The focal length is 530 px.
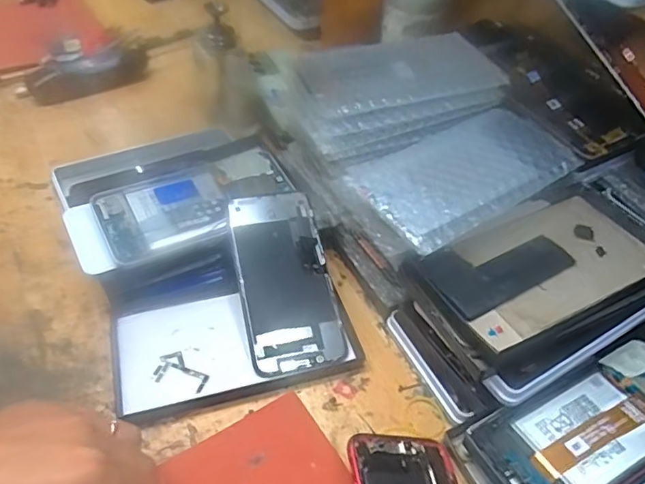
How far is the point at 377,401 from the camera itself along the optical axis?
38.0 centimetres

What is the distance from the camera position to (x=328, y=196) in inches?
17.57

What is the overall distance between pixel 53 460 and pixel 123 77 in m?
0.517

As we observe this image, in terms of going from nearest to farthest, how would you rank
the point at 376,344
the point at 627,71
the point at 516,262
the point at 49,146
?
the point at 516,262, the point at 376,344, the point at 627,71, the point at 49,146

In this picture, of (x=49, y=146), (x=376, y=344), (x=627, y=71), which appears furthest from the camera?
(x=49, y=146)

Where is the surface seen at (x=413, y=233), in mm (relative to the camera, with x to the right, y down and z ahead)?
(60, -6, 350)

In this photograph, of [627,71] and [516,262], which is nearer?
[516,262]

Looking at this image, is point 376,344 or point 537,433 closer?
point 537,433

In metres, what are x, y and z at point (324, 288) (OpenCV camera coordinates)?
(0.002, 0.036, 0.415)

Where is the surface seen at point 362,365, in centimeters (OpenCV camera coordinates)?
(3.0, 9.1, 39.6)

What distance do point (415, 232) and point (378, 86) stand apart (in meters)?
0.132

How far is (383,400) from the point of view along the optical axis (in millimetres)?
381

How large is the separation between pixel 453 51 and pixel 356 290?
223 mm

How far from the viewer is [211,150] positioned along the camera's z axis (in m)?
0.500

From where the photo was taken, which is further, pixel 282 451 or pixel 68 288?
pixel 68 288

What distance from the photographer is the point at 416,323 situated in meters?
0.401

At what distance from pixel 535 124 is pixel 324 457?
294 mm

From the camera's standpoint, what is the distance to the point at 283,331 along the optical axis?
0.395 metres

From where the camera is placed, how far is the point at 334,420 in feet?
1.208

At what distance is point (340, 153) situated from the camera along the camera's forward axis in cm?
40.9

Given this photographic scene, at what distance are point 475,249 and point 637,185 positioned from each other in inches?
5.85

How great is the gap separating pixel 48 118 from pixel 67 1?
11.56 inches

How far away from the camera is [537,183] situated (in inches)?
15.31
